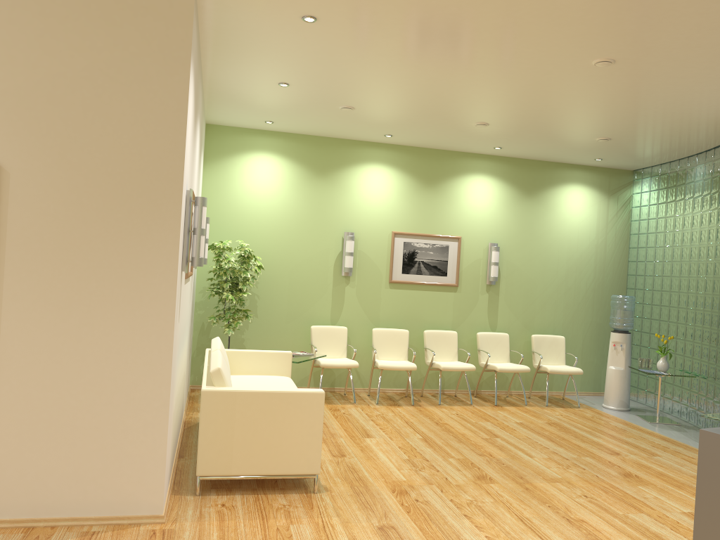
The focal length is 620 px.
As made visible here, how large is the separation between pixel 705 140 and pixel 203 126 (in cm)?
572

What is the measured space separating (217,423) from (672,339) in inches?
234

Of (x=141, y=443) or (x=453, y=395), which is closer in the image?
(x=141, y=443)

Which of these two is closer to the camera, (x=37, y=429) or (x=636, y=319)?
(x=37, y=429)

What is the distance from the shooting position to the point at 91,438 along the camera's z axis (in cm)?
376

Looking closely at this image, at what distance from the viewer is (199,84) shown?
5267 mm

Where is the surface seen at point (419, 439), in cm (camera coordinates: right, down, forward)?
(59, 167, 617)

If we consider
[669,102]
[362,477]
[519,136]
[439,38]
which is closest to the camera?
[439,38]

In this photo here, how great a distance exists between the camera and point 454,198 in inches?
339

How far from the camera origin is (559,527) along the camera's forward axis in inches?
164

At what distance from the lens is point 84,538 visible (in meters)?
3.58

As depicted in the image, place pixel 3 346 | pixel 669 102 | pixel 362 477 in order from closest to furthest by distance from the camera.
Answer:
pixel 3 346 → pixel 362 477 → pixel 669 102

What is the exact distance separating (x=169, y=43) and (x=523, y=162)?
6111mm

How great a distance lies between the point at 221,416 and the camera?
434 cm

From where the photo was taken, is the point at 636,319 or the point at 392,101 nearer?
the point at 392,101

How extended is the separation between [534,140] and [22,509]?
21.3 feet

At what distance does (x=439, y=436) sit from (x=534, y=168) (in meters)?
4.38

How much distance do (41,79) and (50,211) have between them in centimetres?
78

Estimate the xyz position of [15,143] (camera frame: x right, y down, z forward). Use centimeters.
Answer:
(-201, -74, 364)

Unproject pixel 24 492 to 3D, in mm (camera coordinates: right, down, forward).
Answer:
(-1982, 1314, 3682)

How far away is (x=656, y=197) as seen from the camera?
8.70 metres

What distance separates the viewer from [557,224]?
29.4ft

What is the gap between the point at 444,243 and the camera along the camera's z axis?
859 centimetres
